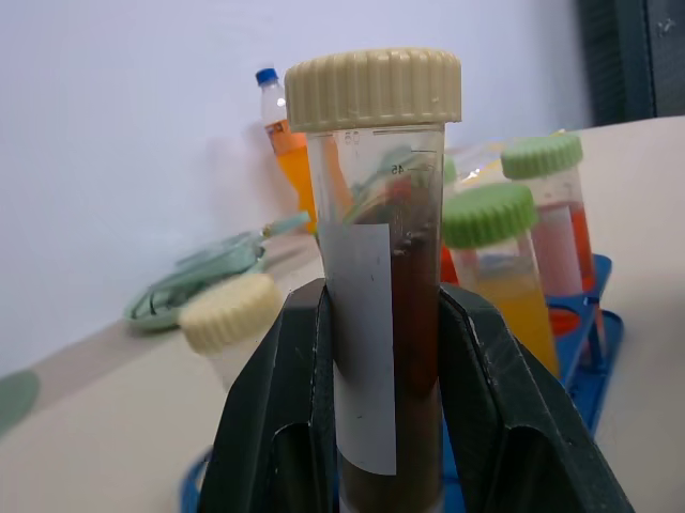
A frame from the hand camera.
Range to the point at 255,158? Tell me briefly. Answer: Estimated at 70.3 centimeters.
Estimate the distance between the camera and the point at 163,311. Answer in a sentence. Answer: It's 52.4 centimeters away.
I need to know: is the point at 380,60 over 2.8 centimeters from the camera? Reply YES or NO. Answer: YES
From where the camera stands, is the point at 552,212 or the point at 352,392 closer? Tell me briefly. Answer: Should be the point at 352,392.
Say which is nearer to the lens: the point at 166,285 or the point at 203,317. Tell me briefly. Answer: The point at 203,317.
